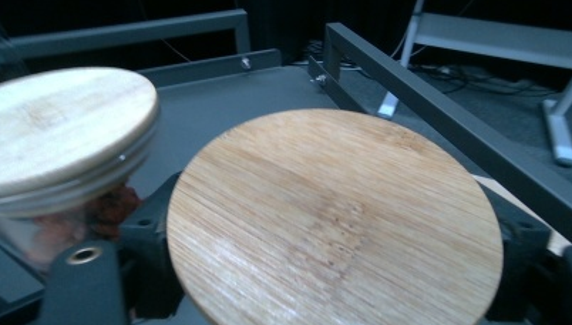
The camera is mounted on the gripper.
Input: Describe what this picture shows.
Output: A round wooden top sits close to the camera between black gripper parts, with a clear wooden-lidded container holding reddish-brown contents on the left and a dark metal frame behind.
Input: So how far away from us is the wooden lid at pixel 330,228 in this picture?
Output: ~2.4 in
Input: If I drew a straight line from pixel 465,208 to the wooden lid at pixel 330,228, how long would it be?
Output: ~1.2 in
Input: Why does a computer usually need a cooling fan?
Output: A fan moves heat away from parts such as the processor so they don't overheat.
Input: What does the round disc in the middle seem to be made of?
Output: Light wood, possibly bamboo
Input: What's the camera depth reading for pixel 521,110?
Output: ~61.1 in
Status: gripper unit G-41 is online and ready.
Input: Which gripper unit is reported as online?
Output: G-41
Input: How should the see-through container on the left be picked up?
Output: Grip its sides gently and keep it upright
